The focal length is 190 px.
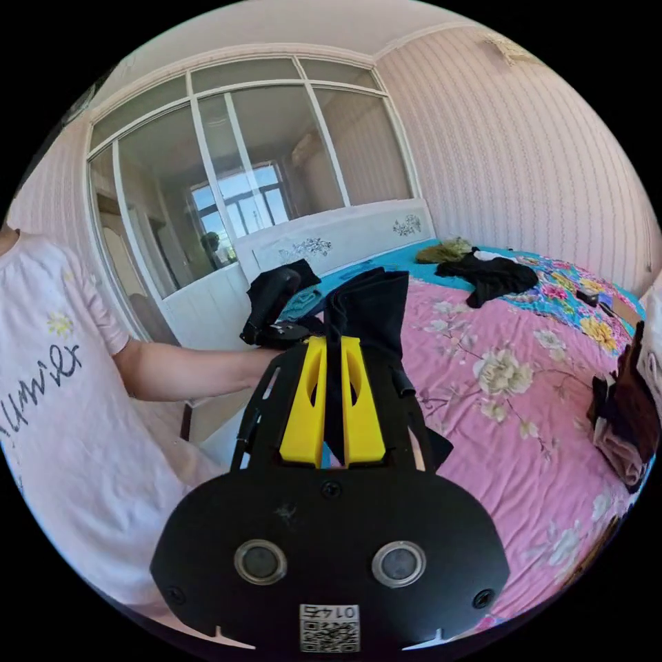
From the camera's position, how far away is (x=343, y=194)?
4.380 feet

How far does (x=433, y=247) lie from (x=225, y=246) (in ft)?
5.122

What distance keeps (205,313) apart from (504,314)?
1785 mm

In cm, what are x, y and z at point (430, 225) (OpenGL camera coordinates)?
(104.4, 117.7, -170.4)

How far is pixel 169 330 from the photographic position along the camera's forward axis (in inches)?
50.32

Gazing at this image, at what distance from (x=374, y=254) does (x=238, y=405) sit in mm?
1696

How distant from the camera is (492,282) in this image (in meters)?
0.712

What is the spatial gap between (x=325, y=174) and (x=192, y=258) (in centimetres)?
125.7

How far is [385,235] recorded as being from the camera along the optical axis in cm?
153.1

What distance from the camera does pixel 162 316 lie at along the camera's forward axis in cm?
119.8

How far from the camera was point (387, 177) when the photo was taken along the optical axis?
172.5 cm

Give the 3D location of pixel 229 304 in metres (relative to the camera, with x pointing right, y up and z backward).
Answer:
(-0.785, 0.246, -1.346)

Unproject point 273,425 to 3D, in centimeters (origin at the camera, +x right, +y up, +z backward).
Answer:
(-2.2, -3.3, -6.6)

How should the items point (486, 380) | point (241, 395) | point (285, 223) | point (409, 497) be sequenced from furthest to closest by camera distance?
point (241, 395)
point (285, 223)
point (486, 380)
point (409, 497)

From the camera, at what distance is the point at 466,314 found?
63.4 centimetres

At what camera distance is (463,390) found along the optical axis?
40.1 cm

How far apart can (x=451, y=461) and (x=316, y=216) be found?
153.6 centimetres

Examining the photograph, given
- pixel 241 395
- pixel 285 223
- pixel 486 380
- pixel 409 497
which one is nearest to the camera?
pixel 409 497

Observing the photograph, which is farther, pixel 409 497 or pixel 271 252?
pixel 271 252

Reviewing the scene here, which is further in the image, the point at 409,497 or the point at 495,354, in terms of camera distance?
the point at 495,354

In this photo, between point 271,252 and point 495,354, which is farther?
point 271,252

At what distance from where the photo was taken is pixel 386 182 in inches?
69.81

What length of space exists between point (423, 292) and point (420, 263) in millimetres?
578
